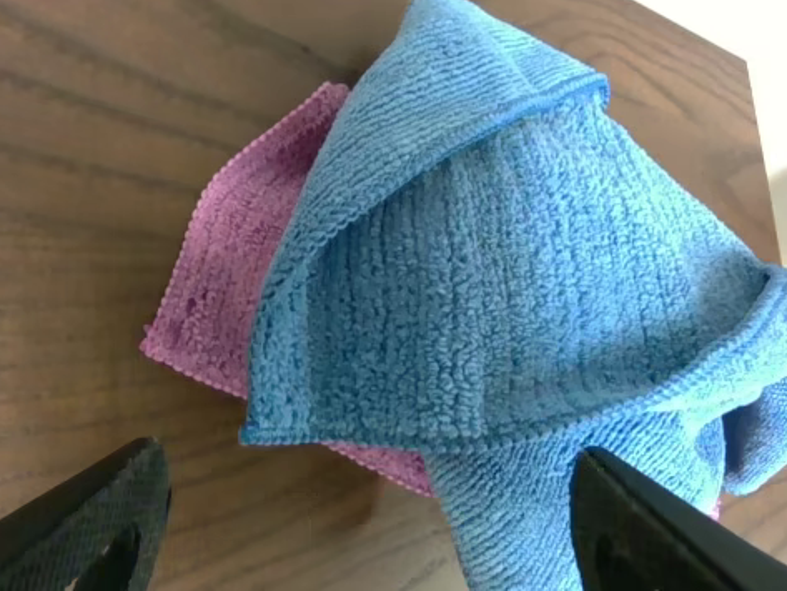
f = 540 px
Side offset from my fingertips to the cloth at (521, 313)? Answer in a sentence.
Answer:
Compared with the fingertips, the cloth at (521, 313) sits off to the side by 3.7cm to the right.
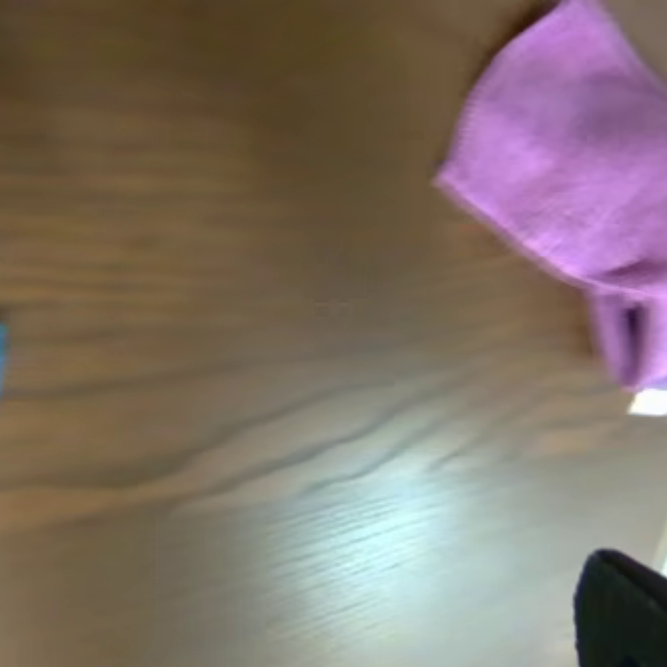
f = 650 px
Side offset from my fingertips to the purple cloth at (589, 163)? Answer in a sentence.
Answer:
Compared with the fingertips, the purple cloth at (589, 163) sits off to the side by 13.7cm to the right.
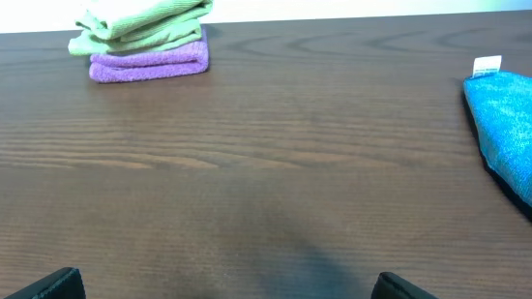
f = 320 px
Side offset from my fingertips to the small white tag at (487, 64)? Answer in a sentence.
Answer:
Compared with the fingertips, the small white tag at (487, 64) sits off to the side by 31.2cm to the right.
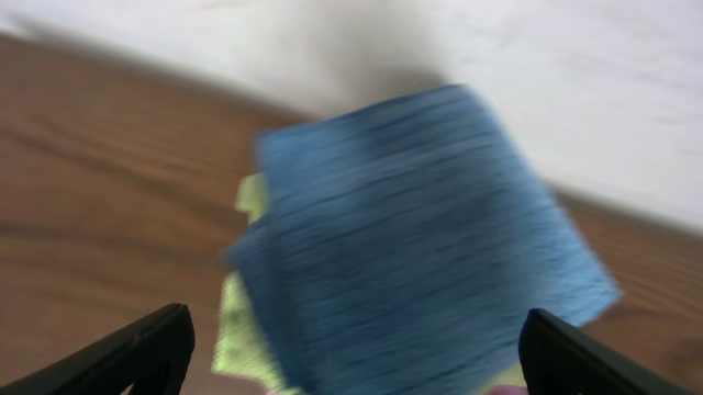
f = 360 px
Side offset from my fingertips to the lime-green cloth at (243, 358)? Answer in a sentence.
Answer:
Compared with the fingertips, the lime-green cloth at (243, 358) sits off to the side by 5.9cm to the left.
